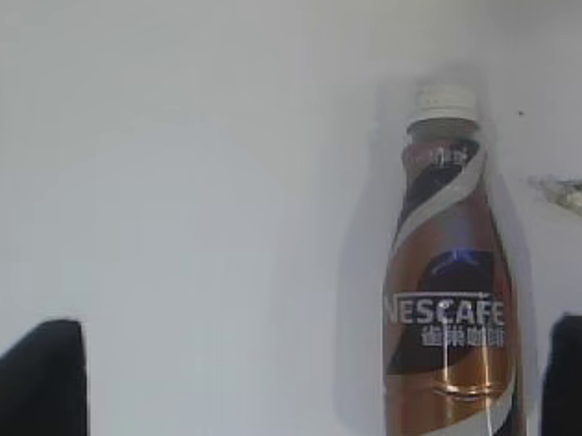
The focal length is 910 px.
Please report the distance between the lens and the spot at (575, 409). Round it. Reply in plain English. Roughly 11 cm from the viewpoint.
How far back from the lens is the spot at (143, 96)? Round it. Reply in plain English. About 45 cm.
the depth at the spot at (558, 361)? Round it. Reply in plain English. The spot at (558, 361) sits about 11 cm away.
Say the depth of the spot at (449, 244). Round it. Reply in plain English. 38 cm from the camera.
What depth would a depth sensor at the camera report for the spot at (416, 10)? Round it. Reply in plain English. I'd say 44 cm.
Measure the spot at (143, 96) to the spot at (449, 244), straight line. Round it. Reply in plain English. About 17 cm, straight-line.
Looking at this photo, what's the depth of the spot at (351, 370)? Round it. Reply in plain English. It's about 43 cm away.
